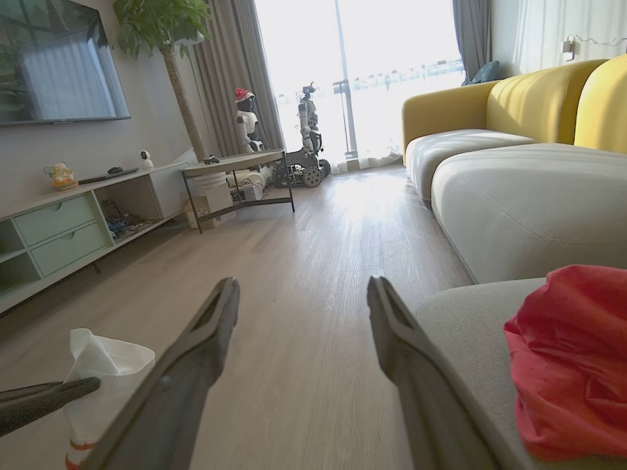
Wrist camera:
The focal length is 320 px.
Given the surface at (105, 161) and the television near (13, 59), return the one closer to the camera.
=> the television near (13, 59)
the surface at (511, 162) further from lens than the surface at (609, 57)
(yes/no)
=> no
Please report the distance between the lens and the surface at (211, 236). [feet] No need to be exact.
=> 7 ft
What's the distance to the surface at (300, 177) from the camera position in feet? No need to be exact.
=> 11 ft
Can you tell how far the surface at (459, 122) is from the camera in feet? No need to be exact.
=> 8 ft
